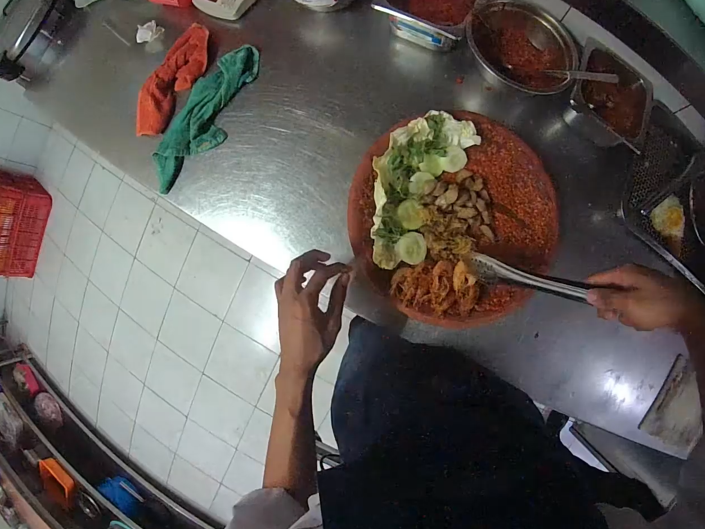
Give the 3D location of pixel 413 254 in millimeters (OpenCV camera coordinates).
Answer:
(91, -14, 506)

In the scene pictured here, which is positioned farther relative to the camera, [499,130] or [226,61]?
[226,61]

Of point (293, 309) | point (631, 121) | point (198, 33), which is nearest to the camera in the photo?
point (293, 309)

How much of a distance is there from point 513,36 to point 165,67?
2.228 feet

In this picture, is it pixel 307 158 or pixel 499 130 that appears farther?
pixel 307 158

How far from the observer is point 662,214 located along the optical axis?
0.455 meters

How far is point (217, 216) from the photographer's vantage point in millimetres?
575

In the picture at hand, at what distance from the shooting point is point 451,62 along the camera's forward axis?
555mm

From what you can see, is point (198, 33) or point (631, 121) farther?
point (198, 33)

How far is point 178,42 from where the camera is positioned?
56.4 centimetres

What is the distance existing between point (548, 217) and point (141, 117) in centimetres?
78.1

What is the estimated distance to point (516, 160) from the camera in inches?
19.36

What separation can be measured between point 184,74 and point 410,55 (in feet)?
1.469

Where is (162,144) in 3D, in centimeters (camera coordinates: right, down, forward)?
(-37.1, -22.7, 56.9)

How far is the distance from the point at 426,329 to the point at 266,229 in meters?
0.310

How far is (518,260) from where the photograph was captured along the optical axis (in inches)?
19.73

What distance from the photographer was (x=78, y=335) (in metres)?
1.531

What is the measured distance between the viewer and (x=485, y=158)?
0.501 m

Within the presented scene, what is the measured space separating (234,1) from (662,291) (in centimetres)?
84.9

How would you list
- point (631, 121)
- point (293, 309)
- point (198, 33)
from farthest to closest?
point (198, 33) → point (631, 121) → point (293, 309)

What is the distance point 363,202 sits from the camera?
1.646ft

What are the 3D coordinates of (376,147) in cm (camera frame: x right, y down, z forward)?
(3.4, -17.2, 48.9)

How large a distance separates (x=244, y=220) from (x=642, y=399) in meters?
0.887
